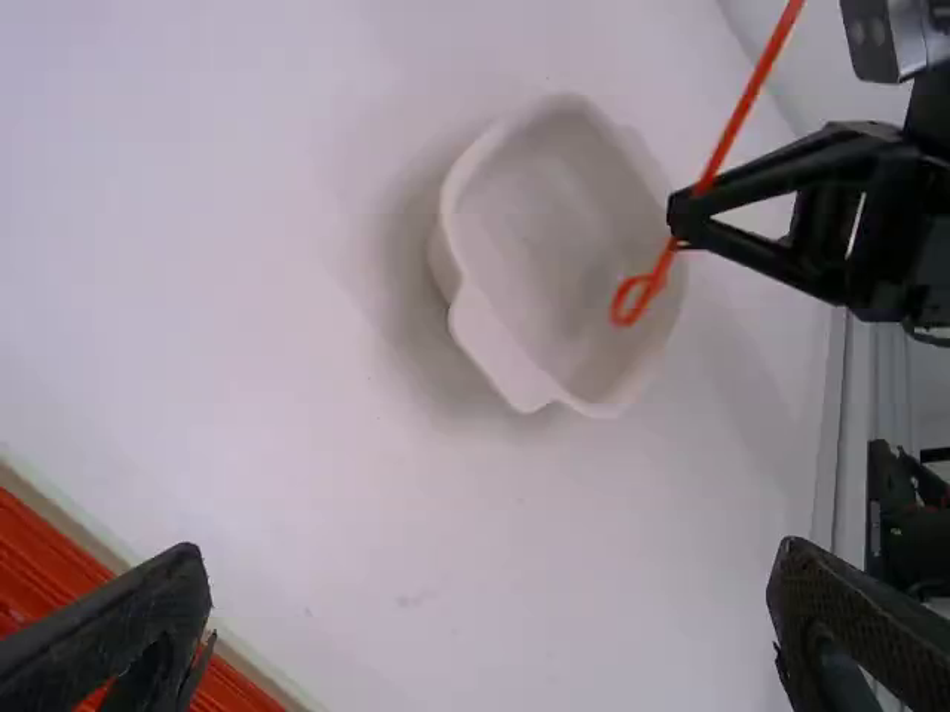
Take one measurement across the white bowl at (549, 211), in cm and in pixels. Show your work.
Real size ≈ 14.6 cm
Edges: (480, 140), (633, 398)
Size in the image = √((633 − 480)² + (398 − 140)²) = 300 px
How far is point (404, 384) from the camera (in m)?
0.253
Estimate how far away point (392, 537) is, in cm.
22.9
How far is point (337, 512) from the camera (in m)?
0.217
